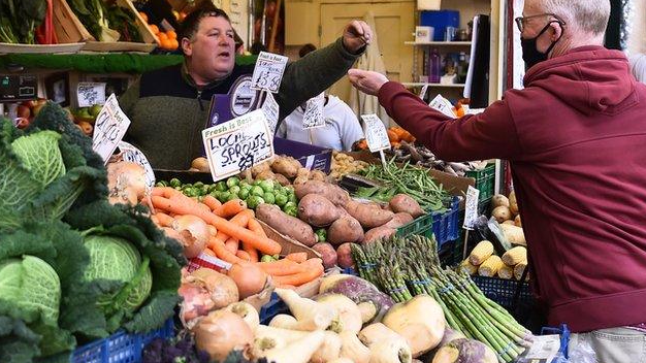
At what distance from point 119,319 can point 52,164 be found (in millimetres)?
401

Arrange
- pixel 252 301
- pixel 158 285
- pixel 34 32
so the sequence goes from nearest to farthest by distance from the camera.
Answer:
pixel 158 285 → pixel 252 301 → pixel 34 32

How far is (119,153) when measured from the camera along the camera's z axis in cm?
378

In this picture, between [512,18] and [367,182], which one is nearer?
[367,182]

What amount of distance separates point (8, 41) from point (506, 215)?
12.2ft

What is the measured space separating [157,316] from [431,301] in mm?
971

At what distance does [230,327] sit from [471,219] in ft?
8.04

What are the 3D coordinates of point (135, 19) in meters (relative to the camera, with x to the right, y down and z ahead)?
(-1.72, -1.49, 7.49)

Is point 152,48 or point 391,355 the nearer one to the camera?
point 391,355

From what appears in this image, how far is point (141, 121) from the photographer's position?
429 cm

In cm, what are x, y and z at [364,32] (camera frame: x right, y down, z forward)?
(20, -71, 392)

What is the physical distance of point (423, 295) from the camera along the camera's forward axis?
2536 millimetres

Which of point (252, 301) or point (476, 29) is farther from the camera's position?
point (476, 29)

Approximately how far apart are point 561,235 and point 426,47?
8570 millimetres

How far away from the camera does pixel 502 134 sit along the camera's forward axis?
2619 millimetres

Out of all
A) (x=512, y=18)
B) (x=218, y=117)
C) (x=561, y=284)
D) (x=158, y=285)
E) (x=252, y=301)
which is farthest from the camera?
(x=512, y=18)

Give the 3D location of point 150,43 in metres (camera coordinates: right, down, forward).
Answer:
(-1.52, -1.21, 7.21)

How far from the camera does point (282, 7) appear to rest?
1149 cm

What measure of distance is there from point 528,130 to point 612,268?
1.65ft

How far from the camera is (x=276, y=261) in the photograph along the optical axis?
9.35 feet

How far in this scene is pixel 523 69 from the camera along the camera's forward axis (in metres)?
5.16

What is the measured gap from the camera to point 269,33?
11.1 meters

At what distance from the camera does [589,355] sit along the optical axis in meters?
2.56
